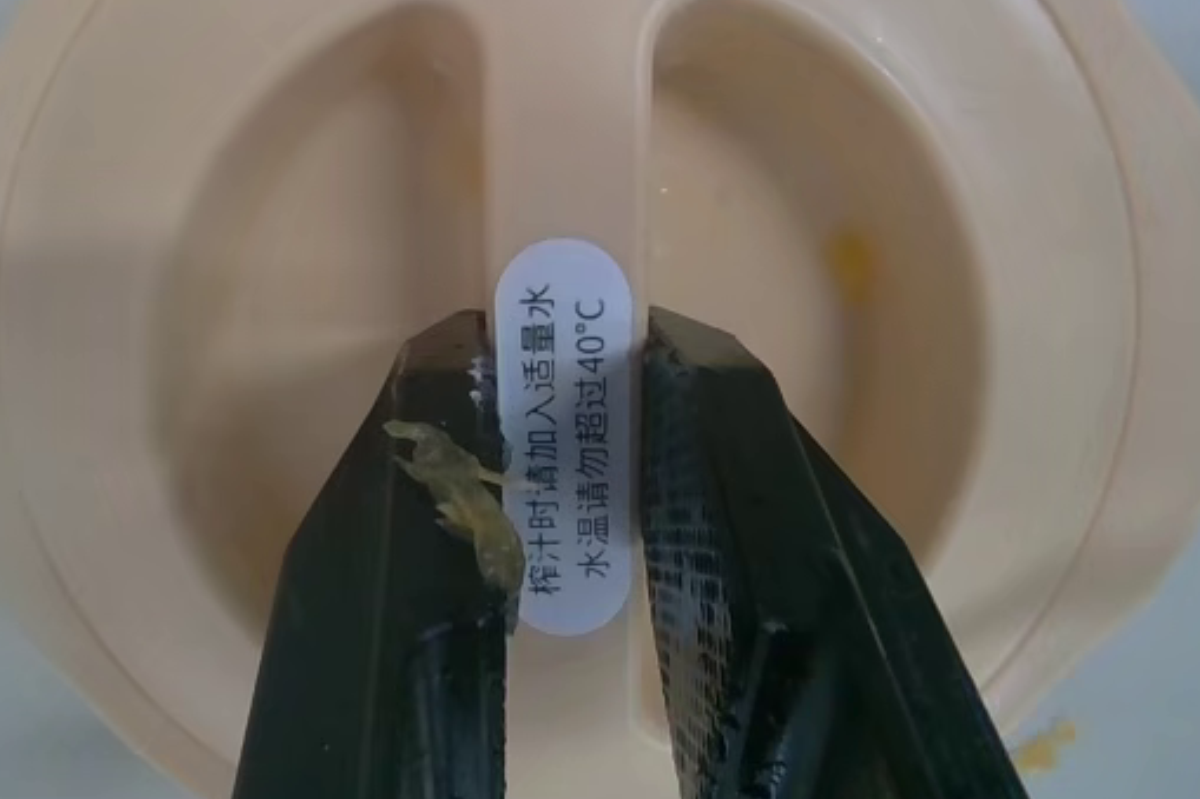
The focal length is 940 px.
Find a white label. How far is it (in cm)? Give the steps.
Pixel: (559, 408)
Endpoints: (564, 239), (564, 635)
Size in pixels = 635 - 239 = 396 px
Actual size ≈ 4.0 cm
Distance from the camera = focal length · actual size / size in pixels = 940 · 4.0 / 396 = 9.5 cm
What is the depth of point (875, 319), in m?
0.106
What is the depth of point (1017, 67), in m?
0.096
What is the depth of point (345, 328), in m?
0.107
